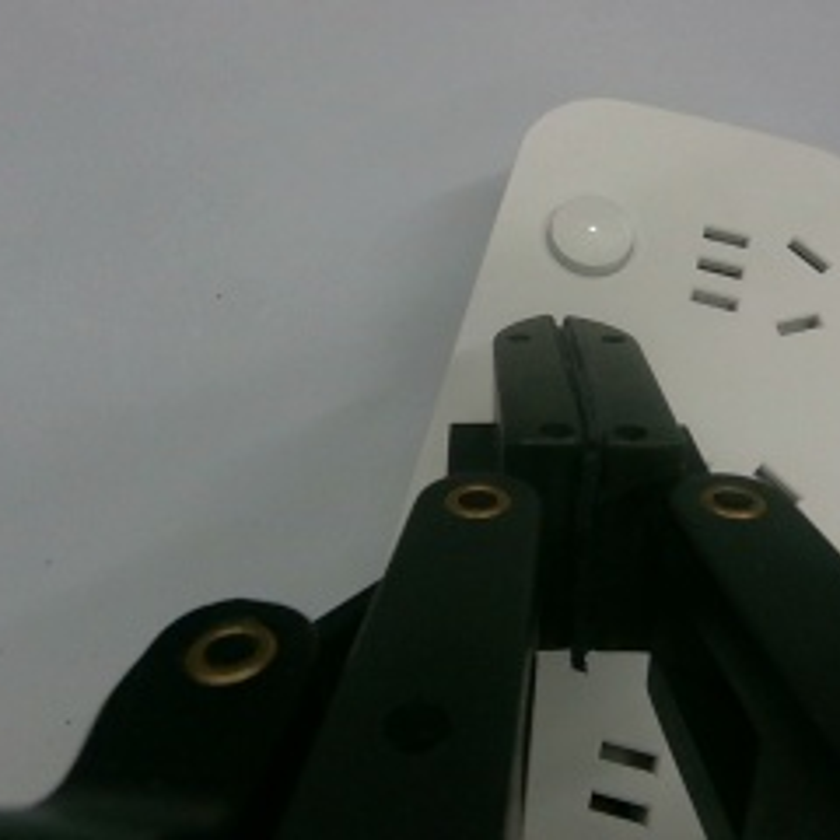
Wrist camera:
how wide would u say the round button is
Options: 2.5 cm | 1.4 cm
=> 1.4 cm
